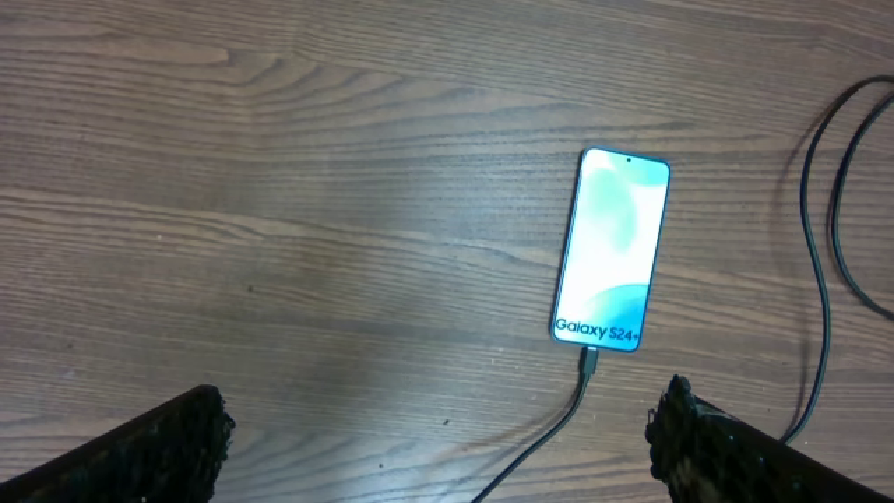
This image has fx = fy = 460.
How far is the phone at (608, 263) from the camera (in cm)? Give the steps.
True size: about 15.6 cm
Edges: (594, 345), (628, 154)
Apparent size = sqrt((628 - 594)^2 + (345 - 154)^2) = 194 px
Depth = focal length * true size / apparent size = 460 * 15.6 / 194 = 37.0 cm
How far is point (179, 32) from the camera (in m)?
0.335
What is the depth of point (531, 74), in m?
0.363
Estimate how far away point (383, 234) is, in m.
0.353
